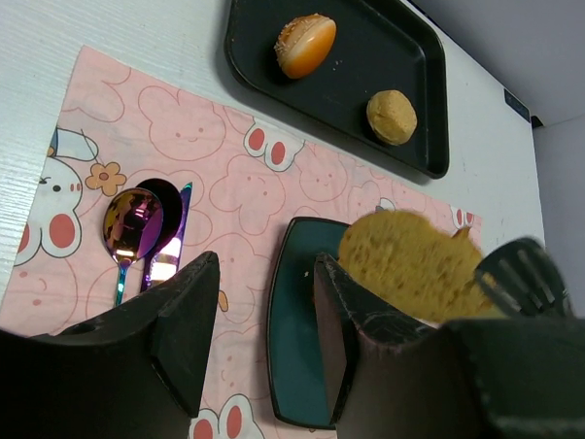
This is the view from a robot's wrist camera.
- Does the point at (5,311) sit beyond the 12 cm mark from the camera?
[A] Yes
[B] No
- [A] Yes
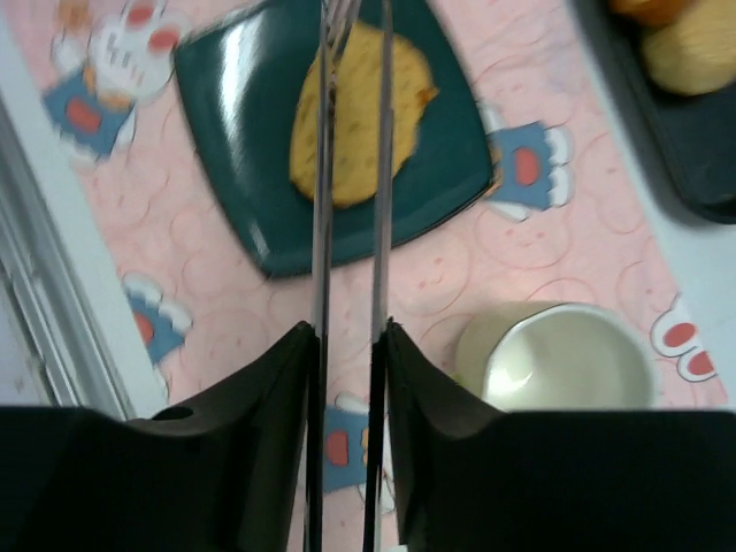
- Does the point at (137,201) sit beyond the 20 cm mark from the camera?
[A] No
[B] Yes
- [B] Yes
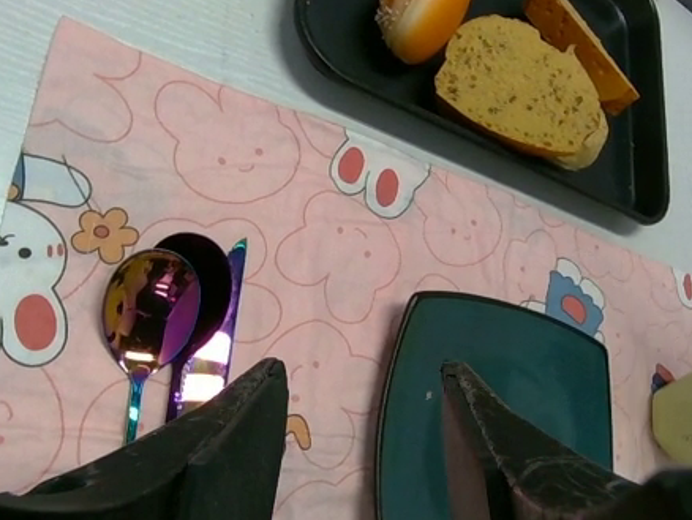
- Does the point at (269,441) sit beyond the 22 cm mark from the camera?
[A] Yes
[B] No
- [B] No
